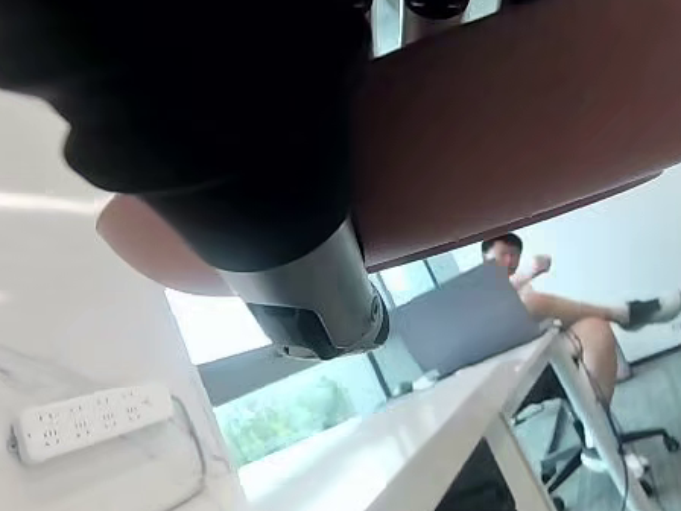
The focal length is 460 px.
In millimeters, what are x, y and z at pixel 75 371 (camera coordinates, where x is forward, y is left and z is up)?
(729, 407, -181)

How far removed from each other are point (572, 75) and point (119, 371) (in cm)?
85.0

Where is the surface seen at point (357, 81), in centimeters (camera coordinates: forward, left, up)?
(7.2, -0.3, 2.7)

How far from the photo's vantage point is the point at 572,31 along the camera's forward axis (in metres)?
0.072

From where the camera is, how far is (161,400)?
31.23 inches

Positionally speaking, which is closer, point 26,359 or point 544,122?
point 544,122

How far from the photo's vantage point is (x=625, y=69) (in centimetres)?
7.6

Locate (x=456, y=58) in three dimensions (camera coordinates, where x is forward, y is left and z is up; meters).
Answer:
(0.078, -0.020, 0.033)

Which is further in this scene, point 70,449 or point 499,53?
point 70,449

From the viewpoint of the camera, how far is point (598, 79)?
77mm

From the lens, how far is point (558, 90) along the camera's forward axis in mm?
78

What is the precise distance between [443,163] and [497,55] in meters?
0.021

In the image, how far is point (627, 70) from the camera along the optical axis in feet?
0.250

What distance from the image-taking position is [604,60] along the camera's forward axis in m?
0.074

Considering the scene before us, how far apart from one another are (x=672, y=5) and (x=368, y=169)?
0.184 feet

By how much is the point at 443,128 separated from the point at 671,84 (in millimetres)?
41

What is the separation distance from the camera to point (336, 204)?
0.079 meters

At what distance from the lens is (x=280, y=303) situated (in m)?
0.085

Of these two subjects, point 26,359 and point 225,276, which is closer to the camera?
point 225,276

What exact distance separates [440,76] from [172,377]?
879mm

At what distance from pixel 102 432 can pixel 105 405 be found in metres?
0.043
